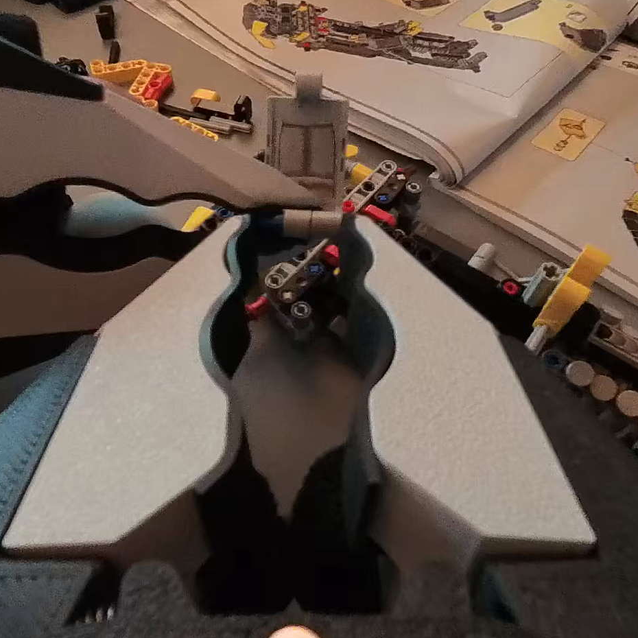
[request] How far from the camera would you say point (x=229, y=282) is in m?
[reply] 0.107 metres
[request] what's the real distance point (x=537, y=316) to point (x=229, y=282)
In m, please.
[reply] 0.111 metres
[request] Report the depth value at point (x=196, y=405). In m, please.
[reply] 0.082 metres
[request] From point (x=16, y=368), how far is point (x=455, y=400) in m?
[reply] 0.118 metres
